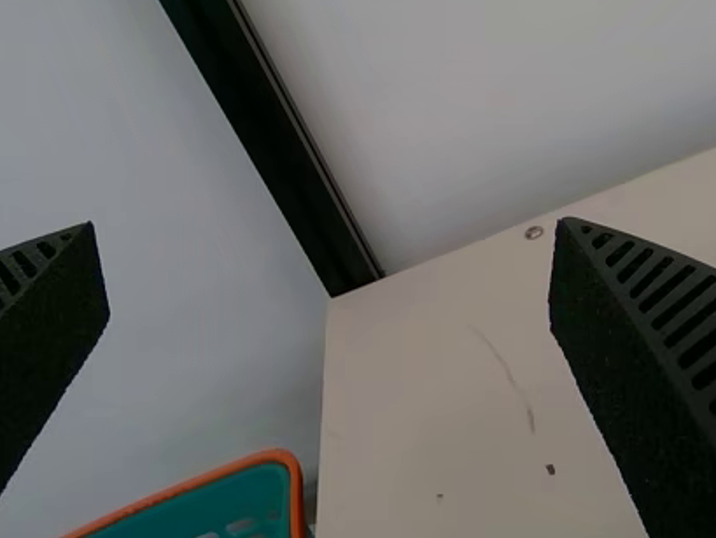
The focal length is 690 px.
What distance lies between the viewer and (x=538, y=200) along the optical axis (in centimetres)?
56.2

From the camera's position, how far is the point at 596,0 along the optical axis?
48.1 cm

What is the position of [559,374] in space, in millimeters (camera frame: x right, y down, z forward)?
(115, 59, 389)

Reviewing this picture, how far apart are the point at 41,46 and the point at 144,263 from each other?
193mm

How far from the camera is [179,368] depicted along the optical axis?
65.4 centimetres

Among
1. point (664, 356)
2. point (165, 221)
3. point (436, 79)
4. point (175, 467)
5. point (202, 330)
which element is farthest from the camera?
point (175, 467)

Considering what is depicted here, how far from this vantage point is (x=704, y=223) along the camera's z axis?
0.434 metres

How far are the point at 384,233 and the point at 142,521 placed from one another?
29.3 cm

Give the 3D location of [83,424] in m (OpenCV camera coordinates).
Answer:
(-0.271, 0.153, 0.686)

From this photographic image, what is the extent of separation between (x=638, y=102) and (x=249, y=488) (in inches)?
16.42

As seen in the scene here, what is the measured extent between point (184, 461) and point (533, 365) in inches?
17.40

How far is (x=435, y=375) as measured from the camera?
1.421 feet

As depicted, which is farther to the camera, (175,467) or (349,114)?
(175,467)

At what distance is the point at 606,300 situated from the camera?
0.346 ft

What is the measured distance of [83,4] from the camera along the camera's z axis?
478 millimetres

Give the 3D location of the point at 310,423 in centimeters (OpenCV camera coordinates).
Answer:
(-4.7, 15.3, 69.2)

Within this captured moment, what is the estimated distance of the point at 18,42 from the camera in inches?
19.38

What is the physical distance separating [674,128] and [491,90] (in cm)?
15.4

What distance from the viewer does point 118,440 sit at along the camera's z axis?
69.8cm

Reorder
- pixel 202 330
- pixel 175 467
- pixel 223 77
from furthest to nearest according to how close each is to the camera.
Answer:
pixel 175 467 > pixel 202 330 > pixel 223 77

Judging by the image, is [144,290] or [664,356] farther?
[144,290]

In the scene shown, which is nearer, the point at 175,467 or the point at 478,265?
the point at 478,265

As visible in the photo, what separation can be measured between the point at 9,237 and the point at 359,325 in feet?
1.018
